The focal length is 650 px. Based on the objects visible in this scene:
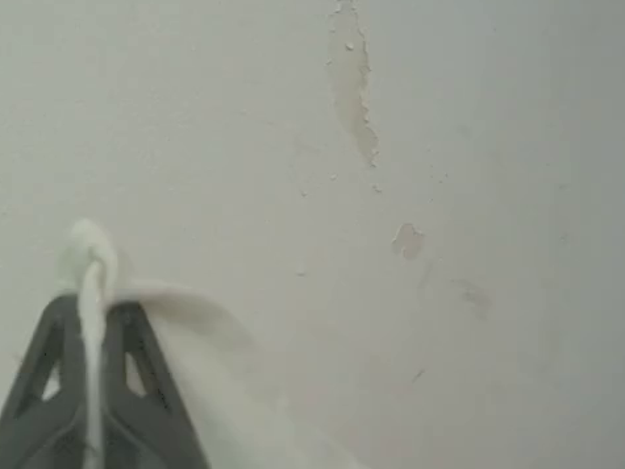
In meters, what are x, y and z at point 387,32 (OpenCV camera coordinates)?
(0.032, -0.090, 0.311)

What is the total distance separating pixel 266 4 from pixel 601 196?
187 mm

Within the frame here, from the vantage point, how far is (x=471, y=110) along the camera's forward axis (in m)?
0.323

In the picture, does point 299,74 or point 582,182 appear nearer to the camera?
point 299,74

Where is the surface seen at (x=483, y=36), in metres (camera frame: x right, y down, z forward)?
(0.076, -0.091, 0.334)

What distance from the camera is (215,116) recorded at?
0.845 feet

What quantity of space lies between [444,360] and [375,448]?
0.162 ft

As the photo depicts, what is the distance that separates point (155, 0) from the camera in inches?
10.49

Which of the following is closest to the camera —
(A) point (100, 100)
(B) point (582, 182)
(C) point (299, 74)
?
(A) point (100, 100)

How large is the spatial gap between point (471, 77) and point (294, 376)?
0.159 meters

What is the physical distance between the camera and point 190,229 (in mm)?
253

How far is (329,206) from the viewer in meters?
0.283

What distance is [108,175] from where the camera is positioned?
0.777ft

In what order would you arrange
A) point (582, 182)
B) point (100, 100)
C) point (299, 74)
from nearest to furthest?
point (100, 100), point (299, 74), point (582, 182)

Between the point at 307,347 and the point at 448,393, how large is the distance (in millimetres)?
72

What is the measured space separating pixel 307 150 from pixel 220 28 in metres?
0.066

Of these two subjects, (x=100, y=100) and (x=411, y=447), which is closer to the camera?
(x=100, y=100)

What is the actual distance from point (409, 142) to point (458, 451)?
0.447 ft

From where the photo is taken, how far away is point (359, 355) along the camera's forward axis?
29.1 cm

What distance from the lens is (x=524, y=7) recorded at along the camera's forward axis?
351 mm

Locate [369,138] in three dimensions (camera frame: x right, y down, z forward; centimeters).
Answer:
(2.2, -4.0, 29.7)

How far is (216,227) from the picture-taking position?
0.846ft

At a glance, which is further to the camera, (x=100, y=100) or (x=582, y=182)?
(x=582, y=182)
